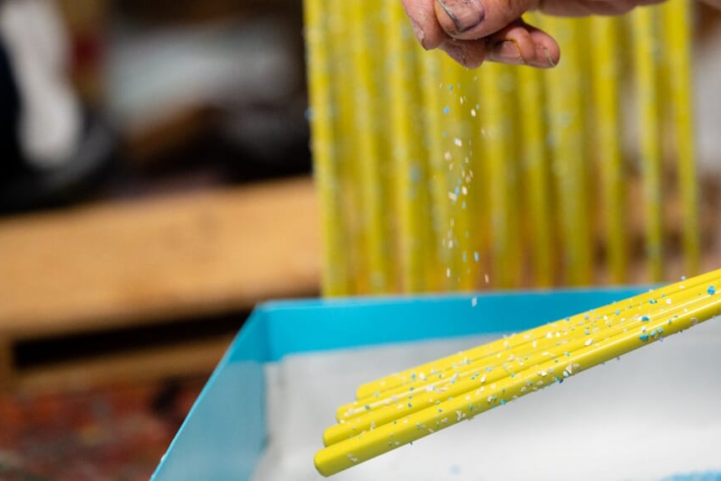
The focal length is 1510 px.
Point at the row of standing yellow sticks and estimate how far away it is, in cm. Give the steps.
Pixel: (420, 168)
Endpoints: (310, 90), (693, 196)
Apparent span = sqrt((693 - 310)^2 + (196 - 90)^2) = 397 px
True span: about 20.6 cm
Depth = focal length * true span / apparent span = 1510 * 20.6 / 397 = 78.4 cm
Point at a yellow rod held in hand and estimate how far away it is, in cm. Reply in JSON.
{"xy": [534, 379], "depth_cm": 52.4}
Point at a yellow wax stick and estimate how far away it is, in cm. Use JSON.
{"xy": [538, 349], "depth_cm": 53.9}
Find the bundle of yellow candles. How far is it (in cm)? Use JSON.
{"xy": [546, 354], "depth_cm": 53.2}
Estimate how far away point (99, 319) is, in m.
0.838
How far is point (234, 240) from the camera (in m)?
0.924
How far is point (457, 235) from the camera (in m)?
0.746
